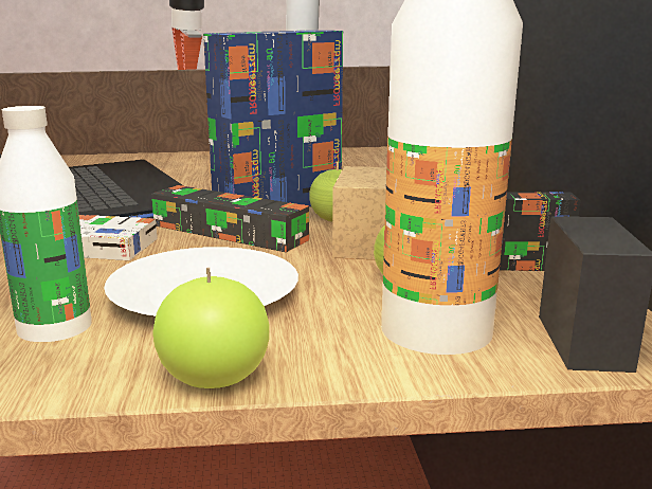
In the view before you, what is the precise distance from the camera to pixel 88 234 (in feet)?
2.32

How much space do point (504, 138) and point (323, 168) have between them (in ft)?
1.44

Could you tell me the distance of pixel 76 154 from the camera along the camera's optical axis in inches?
48.72

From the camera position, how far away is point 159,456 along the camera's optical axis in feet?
4.66

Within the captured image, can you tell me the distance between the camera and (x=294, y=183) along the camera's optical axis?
878mm

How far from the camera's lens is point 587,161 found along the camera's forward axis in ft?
2.27

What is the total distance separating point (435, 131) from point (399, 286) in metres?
0.12

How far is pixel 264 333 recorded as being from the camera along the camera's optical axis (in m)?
0.45

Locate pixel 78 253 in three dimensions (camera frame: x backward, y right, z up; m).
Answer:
(-0.531, -0.194, -0.007)

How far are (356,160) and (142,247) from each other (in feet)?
1.76

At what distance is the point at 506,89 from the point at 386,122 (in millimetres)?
832

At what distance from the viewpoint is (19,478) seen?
1343 millimetres

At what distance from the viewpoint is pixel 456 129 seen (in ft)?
1.51

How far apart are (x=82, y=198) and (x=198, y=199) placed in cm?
21.0

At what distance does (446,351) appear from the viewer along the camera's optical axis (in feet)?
1.69

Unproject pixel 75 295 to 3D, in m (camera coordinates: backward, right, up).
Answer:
(-0.532, -0.197, -0.040)

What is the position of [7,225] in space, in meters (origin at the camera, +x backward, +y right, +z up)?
(-0.500, -0.236, 0.014)
